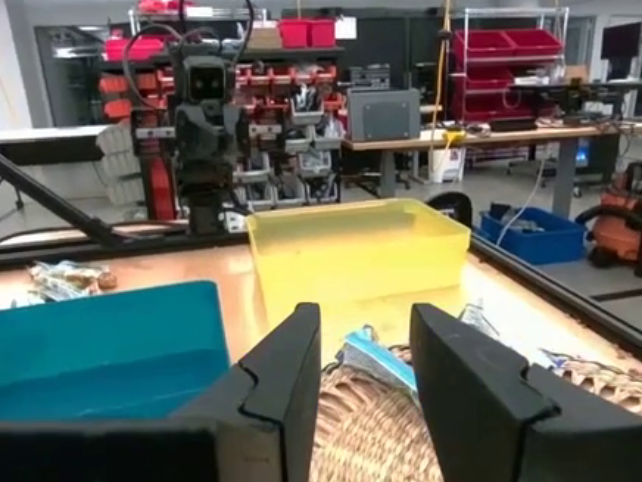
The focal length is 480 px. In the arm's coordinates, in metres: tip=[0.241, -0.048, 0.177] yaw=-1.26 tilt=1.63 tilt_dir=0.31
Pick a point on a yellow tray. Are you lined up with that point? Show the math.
Yellow tray: pixel (349, 252)
Going straight down, the gripper lands: below the picture
Error right in the picture ~ 0.014 m
Error up in the picture ~ 0.399 m
Picture right, in the arm's axes = (cos(yaw), sin(yaw)) = (cos(-1.26), sin(-1.26)) = (0.306, -0.952)
Picture up, in the arm's axes = (-sin(yaw), cos(yaw)) = (0.952, 0.306)
Move = error right * picture right + error up * picture up = 0.014 * (0.306, -0.952) + 0.399 * (0.952, 0.306) = (0.384, 0.109) m
Target = tip + move = (0.241, -0.048) + (0.384, 0.109) = (0.625, 0.061) m
Distance to move = sqrt(0.384**2 + 0.109**2) = 0.399 m
Lined up (within 0.02 m)? 0.399 >= 0.02, so no
